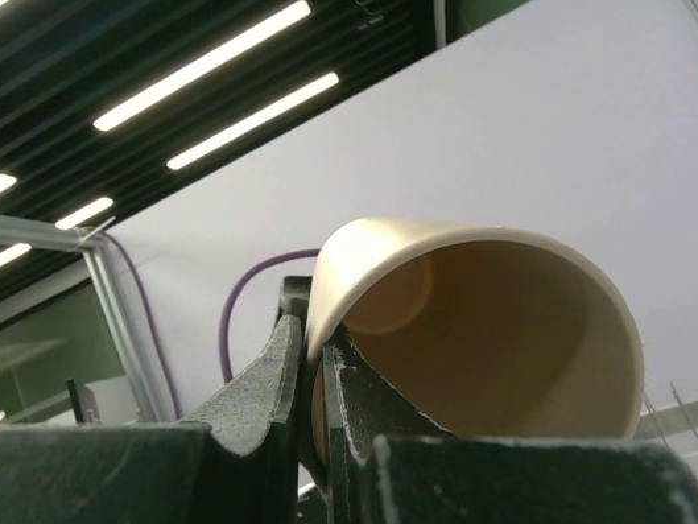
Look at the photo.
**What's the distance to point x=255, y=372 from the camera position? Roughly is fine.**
roughly 4 inches

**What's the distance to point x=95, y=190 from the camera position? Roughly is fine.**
roughly 119 inches

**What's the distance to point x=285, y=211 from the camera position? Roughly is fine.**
roughly 33 inches

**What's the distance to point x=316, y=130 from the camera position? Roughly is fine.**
roughly 33 inches

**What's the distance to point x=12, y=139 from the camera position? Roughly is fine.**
roughly 89 inches

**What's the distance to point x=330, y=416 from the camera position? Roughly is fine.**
roughly 3 inches

